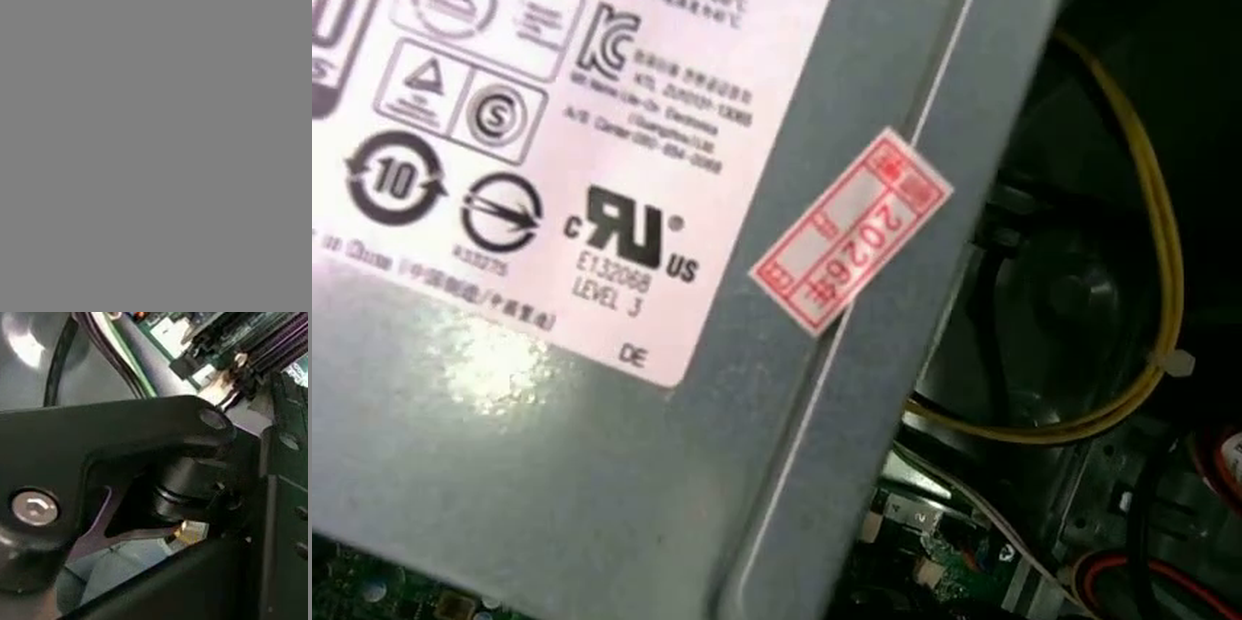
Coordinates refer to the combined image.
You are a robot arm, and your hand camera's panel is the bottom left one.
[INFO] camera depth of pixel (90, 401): 20.3 cm
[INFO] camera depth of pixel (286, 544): 8.1 cm
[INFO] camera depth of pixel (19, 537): 7.2 cm
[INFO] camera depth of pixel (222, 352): 16.3 cm
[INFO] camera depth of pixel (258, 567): 7.6 cm
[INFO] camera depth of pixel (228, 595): 7.8 cm
